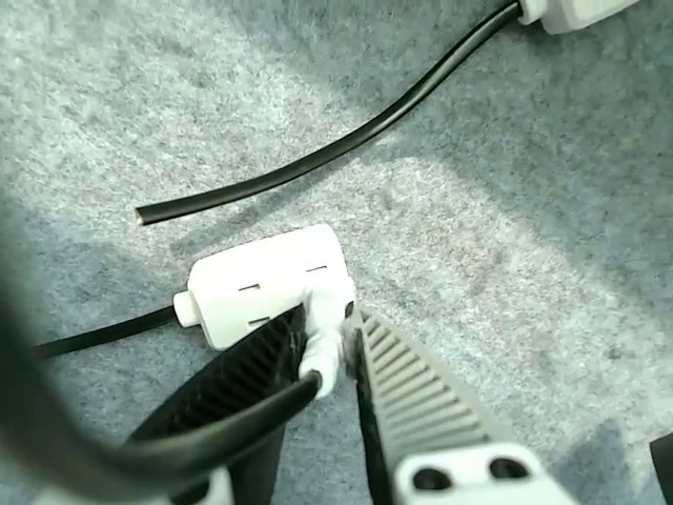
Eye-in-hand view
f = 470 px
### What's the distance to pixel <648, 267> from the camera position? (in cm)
18.7 centimetres

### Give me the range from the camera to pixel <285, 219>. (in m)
0.161 metres

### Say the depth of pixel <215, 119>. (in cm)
14.7 centimetres

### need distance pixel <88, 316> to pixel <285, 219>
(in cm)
7.4 centimetres

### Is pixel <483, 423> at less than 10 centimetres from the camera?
yep

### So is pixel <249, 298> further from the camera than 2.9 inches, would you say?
yep

